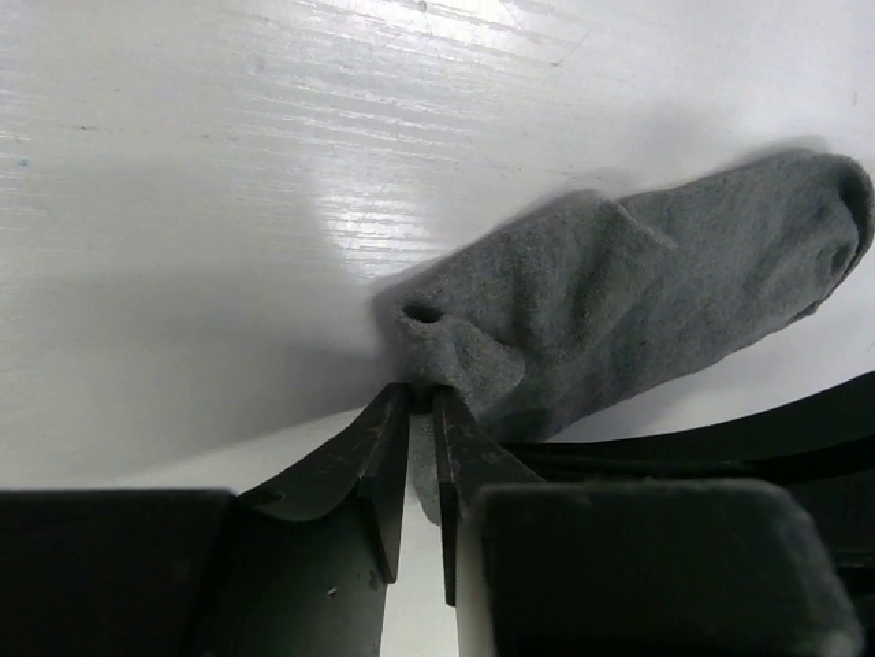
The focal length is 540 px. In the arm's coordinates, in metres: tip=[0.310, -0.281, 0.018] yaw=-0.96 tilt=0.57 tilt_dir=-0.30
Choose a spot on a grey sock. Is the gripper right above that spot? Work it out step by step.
Grey sock: at (599, 300)
Going straight down, the gripper lands at: (420, 394)
Error right in the image ≈ 0.057 m
Error up in the image ≈ 0.017 m
Image right, in the arm's axes = (cos(yaw), sin(yaw)) = (cos(-0.96), sin(-0.96)) = (0.574, -0.819)
Image up, in the arm's axes = (-sin(yaw), cos(yaw)) = (0.819, 0.574)
Move = error right * image right + error up * image up = 0.057 * (0.574, -0.819) + 0.017 * (0.819, 0.574) = (0.047, -0.037) m
Goal = tip + move = (0.310, -0.281) + (0.047, -0.037) = (0.357, -0.318) m
Distance to move = sqrt(0.047^2 + (-0.037)^2) = 0.060 m
Lined up (within 0.02 m)? 0.060 >= 0.02, so no
